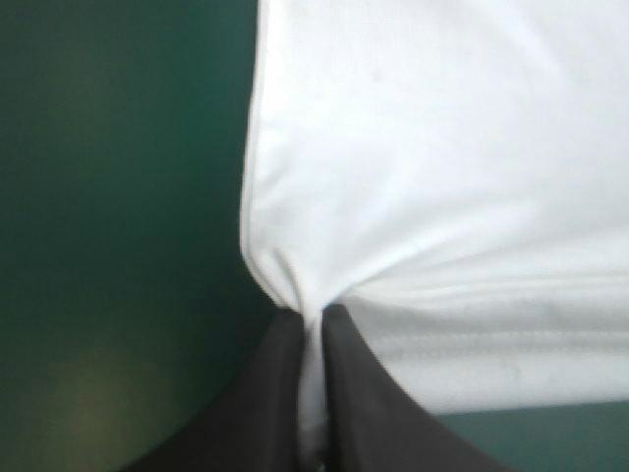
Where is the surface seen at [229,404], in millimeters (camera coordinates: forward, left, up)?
(76, 13, -30)

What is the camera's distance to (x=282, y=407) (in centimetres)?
7.7

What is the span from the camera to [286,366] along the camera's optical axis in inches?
3.48

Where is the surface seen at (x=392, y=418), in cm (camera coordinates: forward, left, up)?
(7.1, -1.2, -3.0)

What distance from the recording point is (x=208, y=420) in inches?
2.82

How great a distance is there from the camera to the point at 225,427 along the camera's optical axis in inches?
2.71

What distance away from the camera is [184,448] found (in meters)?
0.063

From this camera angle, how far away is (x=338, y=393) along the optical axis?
80 mm

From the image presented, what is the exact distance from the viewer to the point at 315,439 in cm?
10.8

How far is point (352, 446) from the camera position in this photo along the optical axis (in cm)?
6.4

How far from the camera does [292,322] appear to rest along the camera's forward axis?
0.346ft

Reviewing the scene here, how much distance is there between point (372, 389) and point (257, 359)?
22 mm

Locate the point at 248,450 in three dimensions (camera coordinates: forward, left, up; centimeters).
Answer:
(6.2, 0.8, -3.0)
